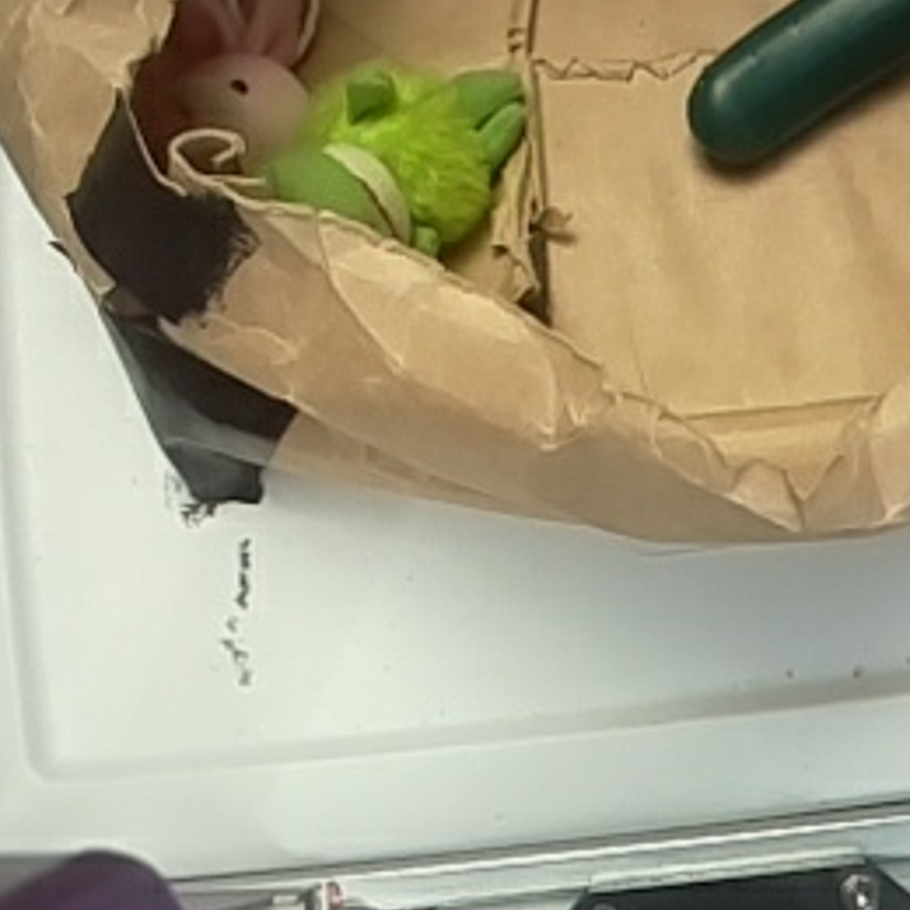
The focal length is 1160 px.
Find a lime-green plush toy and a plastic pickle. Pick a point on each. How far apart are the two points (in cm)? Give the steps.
Lime-green plush toy: at (400, 152), depth ≈ 25.5 cm
Plastic pickle: at (820, 57), depth ≈ 27.1 cm
Difference in the image plane ≈ 10.0 cm
Depth difference = 27.1 - 25.5 = 1.6 cm
Total distance = √(difference in the image plane² + depth difference²) = √(10.0² + 1.6²) = 10.1 cm
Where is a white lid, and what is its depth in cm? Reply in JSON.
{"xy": [764, 638], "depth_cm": 27.7}
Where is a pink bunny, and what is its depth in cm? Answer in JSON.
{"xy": [246, 50], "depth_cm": 28.1}
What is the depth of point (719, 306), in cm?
28.4
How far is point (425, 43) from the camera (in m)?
0.294
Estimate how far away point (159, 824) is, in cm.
27.6
